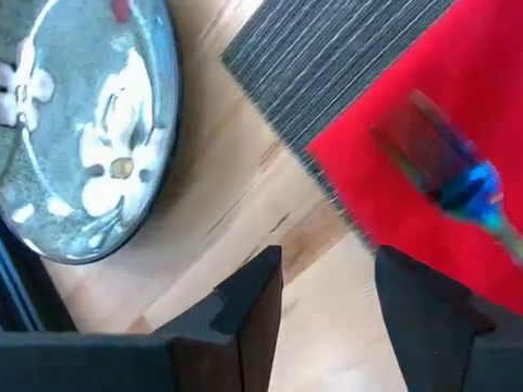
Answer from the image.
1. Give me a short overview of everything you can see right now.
I'm looking down at a light wooden surface, with my dark gripper fingers at the bottom of the view. At the upper left is a grey-blue plate with white flowers painted on it, and at the upper right is a dark striped mat partly covered by a red cloth. A blurry object with a brownish, brush-like end and a shiny blue section is over the red cloth.
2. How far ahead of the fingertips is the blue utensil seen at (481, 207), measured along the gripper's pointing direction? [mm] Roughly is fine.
about 34 mm
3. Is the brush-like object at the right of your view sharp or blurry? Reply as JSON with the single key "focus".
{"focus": "blurry"}
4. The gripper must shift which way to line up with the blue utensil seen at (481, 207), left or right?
right
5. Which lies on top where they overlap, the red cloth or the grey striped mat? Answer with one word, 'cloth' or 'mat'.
Cloth
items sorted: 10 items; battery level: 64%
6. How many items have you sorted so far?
10 items
